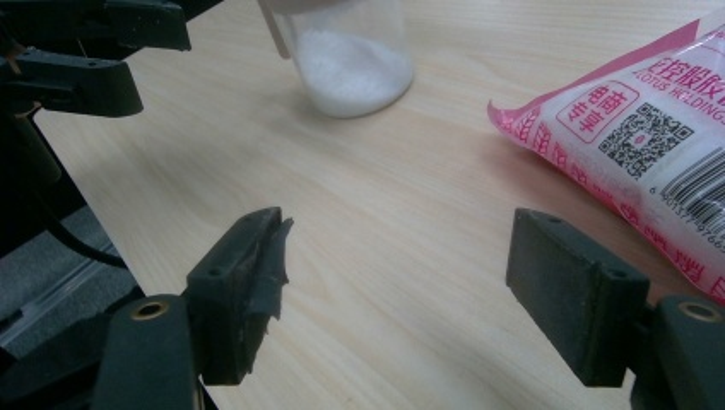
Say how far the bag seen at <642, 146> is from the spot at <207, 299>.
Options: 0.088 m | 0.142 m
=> 0.142 m
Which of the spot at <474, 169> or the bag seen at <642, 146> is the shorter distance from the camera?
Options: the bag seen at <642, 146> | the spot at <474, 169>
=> the bag seen at <642, 146>
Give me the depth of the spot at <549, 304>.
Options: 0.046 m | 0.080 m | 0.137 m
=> 0.080 m
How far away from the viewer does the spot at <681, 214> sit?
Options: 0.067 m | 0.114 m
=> 0.114 m
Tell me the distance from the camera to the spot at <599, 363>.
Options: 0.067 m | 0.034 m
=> 0.067 m
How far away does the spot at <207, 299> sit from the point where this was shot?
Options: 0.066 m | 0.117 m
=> 0.066 m
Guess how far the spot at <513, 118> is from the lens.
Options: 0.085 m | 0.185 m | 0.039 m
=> 0.185 m
